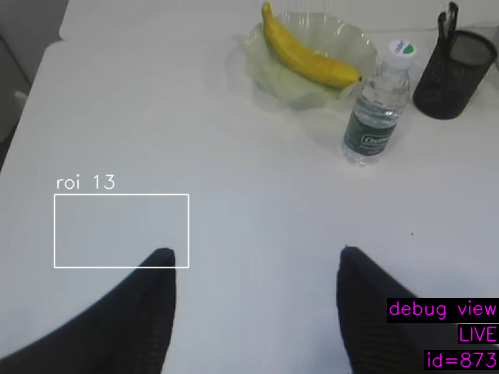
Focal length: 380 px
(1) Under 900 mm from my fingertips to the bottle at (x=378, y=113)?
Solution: yes
